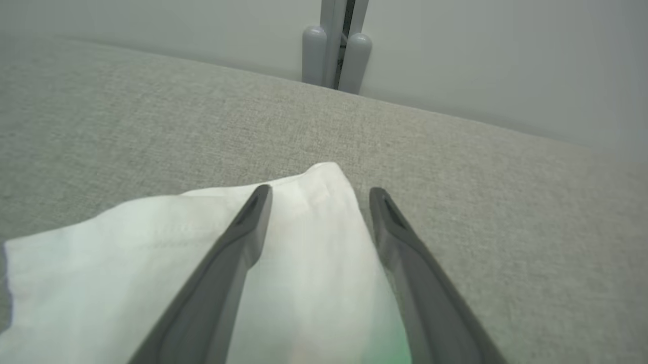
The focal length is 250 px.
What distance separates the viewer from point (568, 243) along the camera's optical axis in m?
0.139

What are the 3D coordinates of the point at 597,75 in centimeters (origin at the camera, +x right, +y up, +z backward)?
(34.1, 13.0, -28.6)

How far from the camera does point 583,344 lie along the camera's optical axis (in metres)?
0.109

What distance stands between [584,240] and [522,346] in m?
0.086

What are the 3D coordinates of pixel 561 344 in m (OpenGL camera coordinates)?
(0.112, -0.077, -0.108)

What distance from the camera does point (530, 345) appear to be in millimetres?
107

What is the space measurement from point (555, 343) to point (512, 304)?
0.080 feet

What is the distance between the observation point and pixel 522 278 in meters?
0.124

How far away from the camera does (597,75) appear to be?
0.940 feet

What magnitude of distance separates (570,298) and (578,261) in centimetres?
2.6

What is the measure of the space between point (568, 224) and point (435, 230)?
0.299 feet

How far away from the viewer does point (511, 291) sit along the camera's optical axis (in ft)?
0.393

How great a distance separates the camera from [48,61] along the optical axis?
0.526 feet

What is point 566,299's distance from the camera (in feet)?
0.393

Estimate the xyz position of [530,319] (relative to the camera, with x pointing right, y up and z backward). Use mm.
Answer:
(99, -66, -113)

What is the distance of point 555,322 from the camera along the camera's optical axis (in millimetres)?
113
